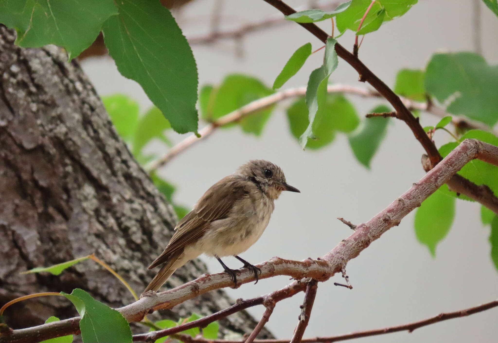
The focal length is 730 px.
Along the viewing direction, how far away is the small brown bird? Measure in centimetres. approx. 46.5 cm
